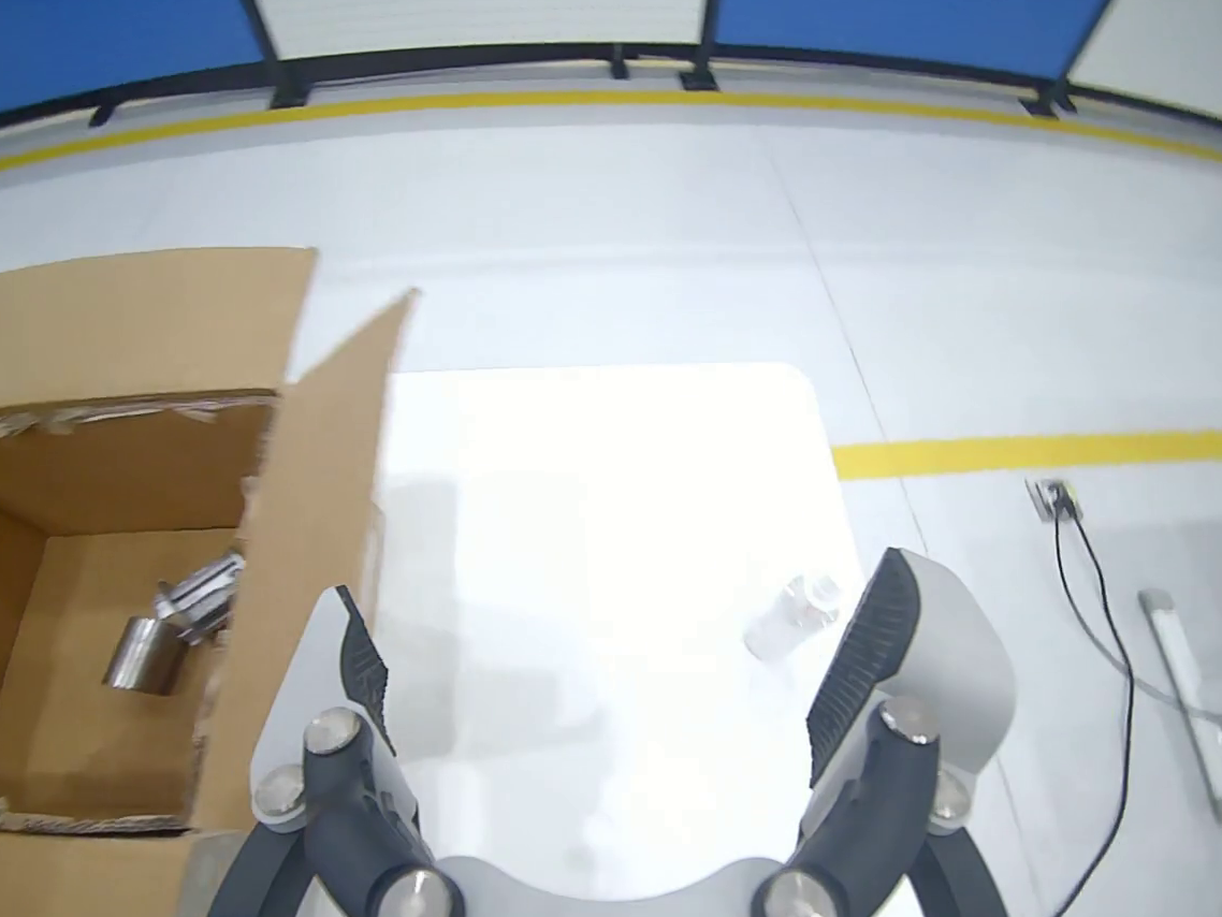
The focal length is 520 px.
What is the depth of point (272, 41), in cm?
158.9
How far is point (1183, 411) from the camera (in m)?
1.336
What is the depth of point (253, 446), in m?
0.326
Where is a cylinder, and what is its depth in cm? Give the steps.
Position in the image: (148, 654)
Endpoints: (135, 691), (161, 620)
Size in pixels = √((161 − 135)² + (691 − 620)²) = 76 px
Real size ≈ 5.0 cm
Depth = focal length × real size ÷ size in pixels = 520 × 5.0 ÷ 76 = 34.2 cm
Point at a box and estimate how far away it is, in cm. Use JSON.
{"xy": [134, 430], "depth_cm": 30.0}
